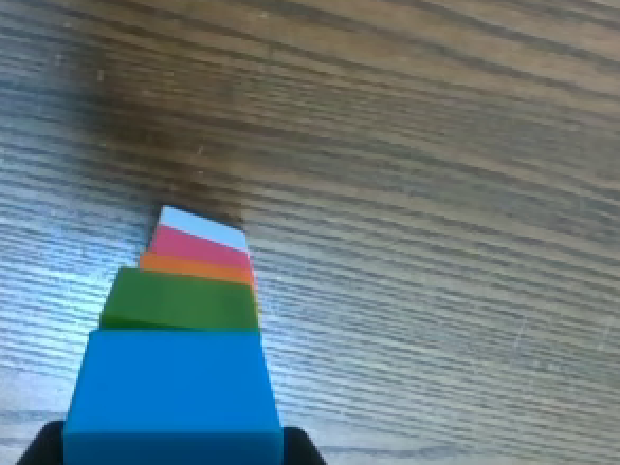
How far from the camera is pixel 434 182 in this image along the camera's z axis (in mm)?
218

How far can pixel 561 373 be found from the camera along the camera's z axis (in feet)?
0.783

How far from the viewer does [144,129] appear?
20.0 cm

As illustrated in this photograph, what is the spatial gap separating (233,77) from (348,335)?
8.8 centimetres

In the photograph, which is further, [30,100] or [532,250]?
[532,250]

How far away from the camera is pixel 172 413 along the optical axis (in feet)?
0.281

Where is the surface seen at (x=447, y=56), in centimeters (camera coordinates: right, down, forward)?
(3.8, -5.0, 21.0)

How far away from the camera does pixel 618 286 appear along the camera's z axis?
0.235 meters

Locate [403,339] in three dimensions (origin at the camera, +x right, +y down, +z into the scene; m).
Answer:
(0.028, 0.034, 0.228)

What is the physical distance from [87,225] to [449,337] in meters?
0.119

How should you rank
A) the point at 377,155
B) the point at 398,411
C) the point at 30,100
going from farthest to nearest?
the point at 398,411 > the point at 377,155 > the point at 30,100

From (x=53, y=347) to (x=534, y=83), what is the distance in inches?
6.50

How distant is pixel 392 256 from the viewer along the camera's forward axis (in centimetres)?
22.1

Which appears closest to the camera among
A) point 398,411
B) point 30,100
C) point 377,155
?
point 30,100

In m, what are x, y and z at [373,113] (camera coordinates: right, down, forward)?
(0.017, -0.035, 0.210)

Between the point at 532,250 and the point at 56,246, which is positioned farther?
the point at 532,250

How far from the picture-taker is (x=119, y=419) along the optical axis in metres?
0.083

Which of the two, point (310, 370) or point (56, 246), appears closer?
point (56, 246)

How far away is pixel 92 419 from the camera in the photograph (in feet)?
0.271

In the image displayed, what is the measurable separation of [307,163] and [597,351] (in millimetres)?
112

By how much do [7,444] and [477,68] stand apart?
18.8 cm

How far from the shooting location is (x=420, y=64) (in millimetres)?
209

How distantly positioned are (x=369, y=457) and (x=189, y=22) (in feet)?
0.494
